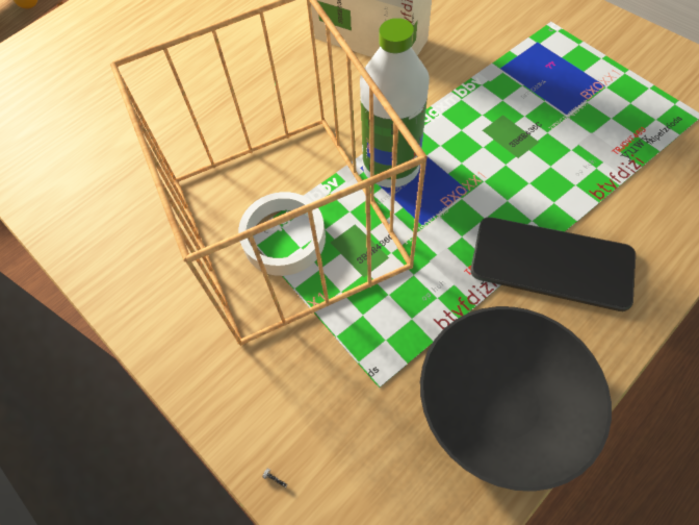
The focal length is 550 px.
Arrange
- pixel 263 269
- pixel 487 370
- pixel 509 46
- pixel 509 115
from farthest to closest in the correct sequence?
pixel 509 46 → pixel 509 115 → pixel 487 370 → pixel 263 269

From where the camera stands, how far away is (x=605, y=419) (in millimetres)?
472

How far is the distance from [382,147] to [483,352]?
0.231 meters

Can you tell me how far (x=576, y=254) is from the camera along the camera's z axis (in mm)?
580

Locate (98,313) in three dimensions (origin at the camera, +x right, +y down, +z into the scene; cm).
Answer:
(-27.1, 5.4, 58.3)

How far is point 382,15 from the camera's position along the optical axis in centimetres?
67.6

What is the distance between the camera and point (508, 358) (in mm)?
538

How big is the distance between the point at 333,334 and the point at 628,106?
45.3cm

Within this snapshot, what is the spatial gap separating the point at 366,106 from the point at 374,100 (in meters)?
0.020

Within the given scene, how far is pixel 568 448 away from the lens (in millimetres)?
484

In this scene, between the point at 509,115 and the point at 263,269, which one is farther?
the point at 509,115

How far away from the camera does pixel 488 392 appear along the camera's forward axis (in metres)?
0.524

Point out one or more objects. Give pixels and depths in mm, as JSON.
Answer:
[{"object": "bowl", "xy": [515, 398], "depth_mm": 521}, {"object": "phone", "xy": [554, 264], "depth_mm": 576}, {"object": "bottle", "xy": [403, 94], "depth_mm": 518}]

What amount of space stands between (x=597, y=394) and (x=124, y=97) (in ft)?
1.592

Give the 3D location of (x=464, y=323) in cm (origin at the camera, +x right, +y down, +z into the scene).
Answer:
(10.7, 5.7, 52.1)

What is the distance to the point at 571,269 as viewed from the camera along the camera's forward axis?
1.879ft

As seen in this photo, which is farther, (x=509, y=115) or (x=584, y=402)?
(x=509, y=115)

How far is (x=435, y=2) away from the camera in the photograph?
78.7 centimetres
